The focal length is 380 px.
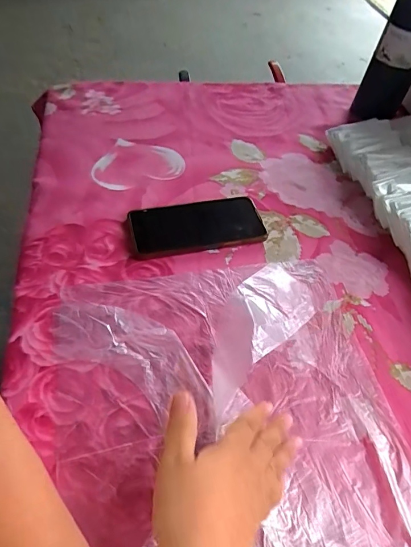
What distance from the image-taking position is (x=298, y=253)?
0.465 m

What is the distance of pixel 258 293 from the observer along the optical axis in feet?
1.267

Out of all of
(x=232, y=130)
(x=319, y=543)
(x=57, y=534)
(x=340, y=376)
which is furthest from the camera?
(x=232, y=130)

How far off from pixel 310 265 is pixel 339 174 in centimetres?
18.0

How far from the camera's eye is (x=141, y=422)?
33.1cm

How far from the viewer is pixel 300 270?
0.449 metres

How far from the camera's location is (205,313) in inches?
15.95

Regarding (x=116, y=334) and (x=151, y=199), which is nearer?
(x=116, y=334)

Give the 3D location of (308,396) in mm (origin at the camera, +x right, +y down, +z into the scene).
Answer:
(97, 116, 360)

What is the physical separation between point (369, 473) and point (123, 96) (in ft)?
1.935

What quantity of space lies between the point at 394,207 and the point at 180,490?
1.360ft

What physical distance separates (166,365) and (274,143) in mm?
387

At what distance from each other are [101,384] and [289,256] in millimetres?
257

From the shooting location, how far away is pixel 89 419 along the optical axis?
32.9 centimetres

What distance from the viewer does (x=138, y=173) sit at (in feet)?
1.705

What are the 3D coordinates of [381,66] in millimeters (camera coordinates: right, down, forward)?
(276, -326, 599)

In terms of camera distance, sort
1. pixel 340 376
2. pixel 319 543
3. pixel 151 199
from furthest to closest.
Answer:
pixel 151 199, pixel 340 376, pixel 319 543

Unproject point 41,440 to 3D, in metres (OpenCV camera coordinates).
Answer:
(-0.136, 0.138, 0.315)

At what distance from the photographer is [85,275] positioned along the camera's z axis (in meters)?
0.417

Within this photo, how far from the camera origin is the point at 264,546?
0.928ft

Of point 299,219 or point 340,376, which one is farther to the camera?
point 299,219

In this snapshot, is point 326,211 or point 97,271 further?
point 326,211

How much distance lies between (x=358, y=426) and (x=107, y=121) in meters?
0.521
